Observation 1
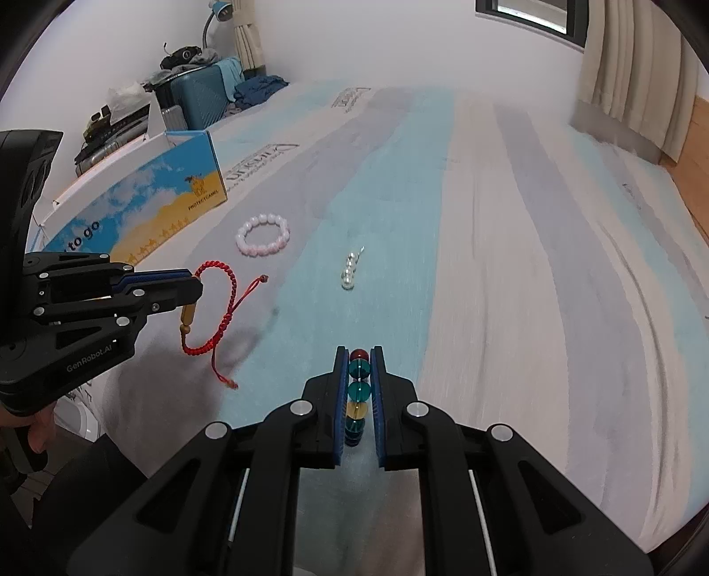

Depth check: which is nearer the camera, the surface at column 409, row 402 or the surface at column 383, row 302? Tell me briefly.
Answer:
Closer: the surface at column 409, row 402
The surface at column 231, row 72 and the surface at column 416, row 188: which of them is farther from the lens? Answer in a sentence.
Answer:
That's the surface at column 231, row 72.
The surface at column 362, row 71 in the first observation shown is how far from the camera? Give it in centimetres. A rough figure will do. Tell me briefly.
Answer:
Somewhere near 89 centimetres.
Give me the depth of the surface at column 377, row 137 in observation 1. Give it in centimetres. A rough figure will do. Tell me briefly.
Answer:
Maybe 56 centimetres.
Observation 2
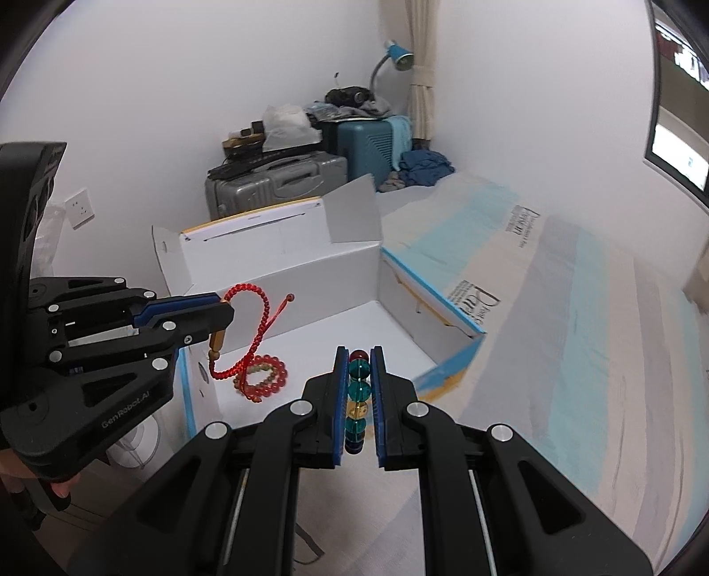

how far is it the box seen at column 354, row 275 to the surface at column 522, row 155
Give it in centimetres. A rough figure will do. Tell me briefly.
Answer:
About 95 centimetres apart.
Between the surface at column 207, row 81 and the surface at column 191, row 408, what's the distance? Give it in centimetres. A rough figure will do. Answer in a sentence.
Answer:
The distance is about 93 centimetres.
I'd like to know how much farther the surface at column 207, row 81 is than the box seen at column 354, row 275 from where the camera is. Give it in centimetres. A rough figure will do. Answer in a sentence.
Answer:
My estimate is 12 centimetres.
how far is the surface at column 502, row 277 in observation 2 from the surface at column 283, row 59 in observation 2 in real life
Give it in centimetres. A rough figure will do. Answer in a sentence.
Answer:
The distance is about 104 centimetres.
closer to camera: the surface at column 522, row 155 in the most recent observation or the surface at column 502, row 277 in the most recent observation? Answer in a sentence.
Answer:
That's the surface at column 502, row 277 in the most recent observation.
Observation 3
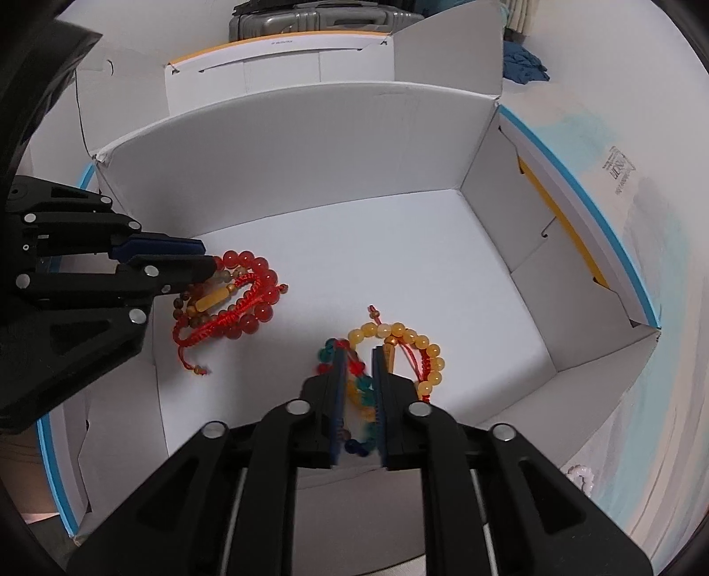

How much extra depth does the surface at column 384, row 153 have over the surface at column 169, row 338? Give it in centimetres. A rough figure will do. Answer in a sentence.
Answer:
The surface at column 384, row 153 is 4 centimetres farther back.
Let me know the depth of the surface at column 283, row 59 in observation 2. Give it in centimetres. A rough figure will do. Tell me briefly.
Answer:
Approximately 71 centimetres.
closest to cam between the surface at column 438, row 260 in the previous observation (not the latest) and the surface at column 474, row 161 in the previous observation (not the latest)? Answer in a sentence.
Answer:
The closer one is the surface at column 438, row 260 in the previous observation (not the latest).
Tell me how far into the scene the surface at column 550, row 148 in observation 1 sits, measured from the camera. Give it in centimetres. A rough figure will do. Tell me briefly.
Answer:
Approximately 60 centimetres.
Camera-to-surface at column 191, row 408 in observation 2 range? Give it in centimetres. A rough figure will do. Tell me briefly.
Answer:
21 centimetres.
